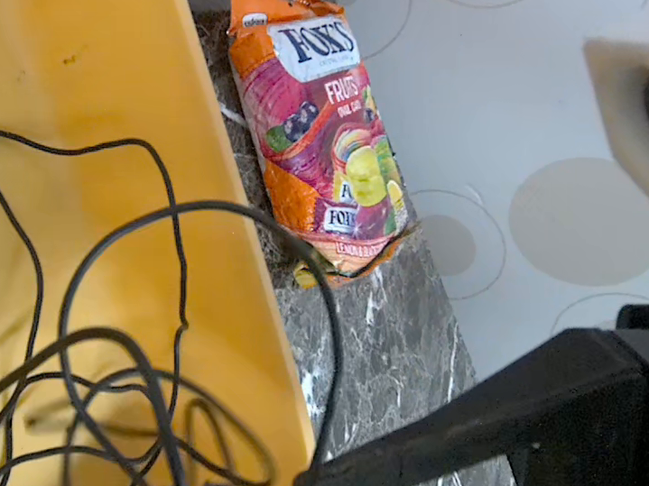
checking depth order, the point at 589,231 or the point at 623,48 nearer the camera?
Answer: point at 623,48
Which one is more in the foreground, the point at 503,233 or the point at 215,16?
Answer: point at 215,16
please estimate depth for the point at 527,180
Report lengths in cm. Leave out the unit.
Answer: 52.4
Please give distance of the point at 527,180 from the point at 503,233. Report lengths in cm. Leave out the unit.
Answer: 4.9
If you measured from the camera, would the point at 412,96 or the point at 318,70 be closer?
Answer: point at 318,70
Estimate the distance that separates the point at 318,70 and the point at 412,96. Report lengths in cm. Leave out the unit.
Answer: 22.4
